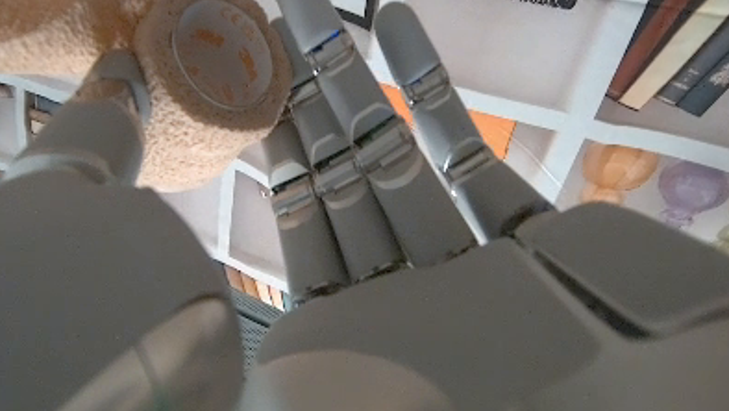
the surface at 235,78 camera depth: 4 inches
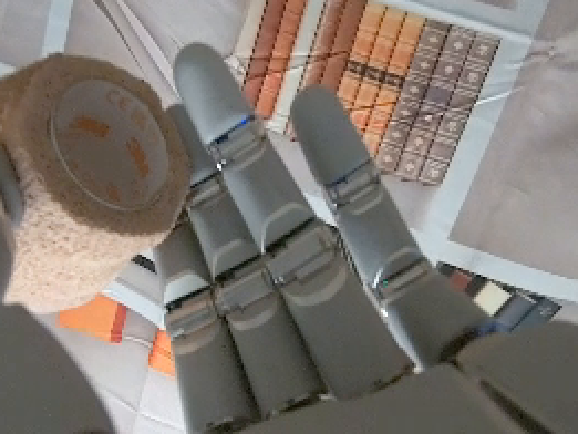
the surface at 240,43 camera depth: 16 inches
